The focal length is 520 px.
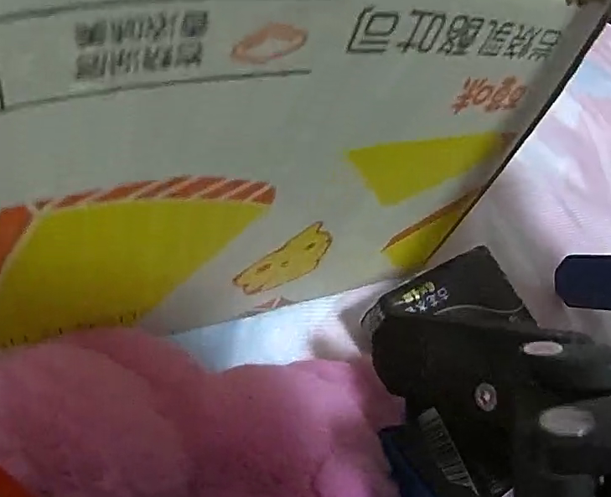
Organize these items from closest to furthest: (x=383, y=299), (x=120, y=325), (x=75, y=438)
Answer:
(x=75, y=438)
(x=120, y=325)
(x=383, y=299)

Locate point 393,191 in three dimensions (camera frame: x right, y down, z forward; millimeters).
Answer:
(20, -13, 117)

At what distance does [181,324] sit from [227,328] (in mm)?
17

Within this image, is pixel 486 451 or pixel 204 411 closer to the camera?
pixel 204 411

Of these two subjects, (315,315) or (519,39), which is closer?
(519,39)

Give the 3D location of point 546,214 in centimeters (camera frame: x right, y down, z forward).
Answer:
(11.3, -1.6, 21.9)

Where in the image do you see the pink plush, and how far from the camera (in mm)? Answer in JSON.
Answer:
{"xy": [163, 493], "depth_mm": 75}

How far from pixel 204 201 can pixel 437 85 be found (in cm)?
4.8

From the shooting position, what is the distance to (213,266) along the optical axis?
11.1 cm

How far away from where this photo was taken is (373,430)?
10.5 cm

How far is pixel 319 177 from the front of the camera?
9.8 centimetres

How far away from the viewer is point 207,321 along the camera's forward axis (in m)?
0.13

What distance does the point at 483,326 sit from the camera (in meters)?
0.10

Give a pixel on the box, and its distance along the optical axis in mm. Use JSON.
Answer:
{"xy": [12, 157], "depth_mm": 59}

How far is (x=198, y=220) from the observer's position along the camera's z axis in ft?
0.30

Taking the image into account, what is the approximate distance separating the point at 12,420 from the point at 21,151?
0.135 ft

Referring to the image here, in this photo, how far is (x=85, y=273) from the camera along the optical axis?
9.1 centimetres

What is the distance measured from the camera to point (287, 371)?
0.10 m

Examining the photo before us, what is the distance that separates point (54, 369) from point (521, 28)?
10.4 cm
